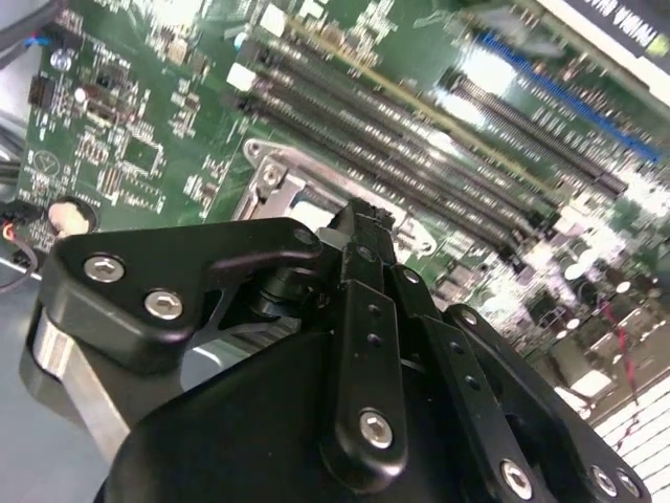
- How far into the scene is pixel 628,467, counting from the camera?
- 8.4 centimeters or so.
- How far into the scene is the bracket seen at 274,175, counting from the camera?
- 18.7 centimeters or so.
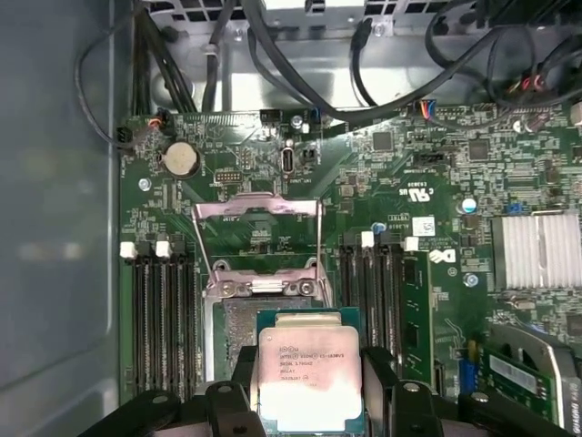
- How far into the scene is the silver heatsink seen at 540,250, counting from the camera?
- 20.4 centimeters or so.
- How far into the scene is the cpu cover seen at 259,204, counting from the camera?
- 21.8 centimeters or so.
